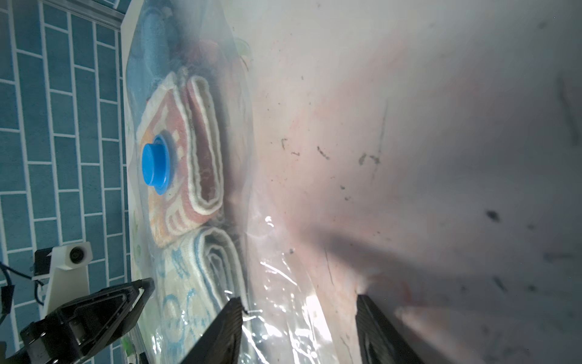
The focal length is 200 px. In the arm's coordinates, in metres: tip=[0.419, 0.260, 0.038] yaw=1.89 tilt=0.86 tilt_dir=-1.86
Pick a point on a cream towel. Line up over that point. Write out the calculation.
Cream towel: at (188, 283)
Going straight down, the gripper lands at: (323, 288)
Gap right in the picture ~ -0.124 m
Gap up in the picture ~ -0.028 m, after correcting for the viewing angle (in raw pixels, the point is above the landing spot)
Picture right, in the arm's axes = (cos(yaw), sin(yaw)) = (cos(1.89), sin(1.89)) = (-0.314, 0.949)
Picture up, in the arm's axes = (-sin(yaw), cos(yaw)) = (-0.949, -0.314)
Move = gap right * picture right + gap up * picture up = -0.124 * (-0.314, 0.949) + (-0.028) * (-0.949, -0.314) = (0.066, -0.109) m
Target = tip + move = (0.419, 0.260) + (0.066, -0.109) = (0.485, 0.151) m
Distance to move = sqrt(0.066**2 + (-0.109)**2) = 0.127 m
Lined up before moving (within 0.02 m)? 0.127 >= 0.02, so no
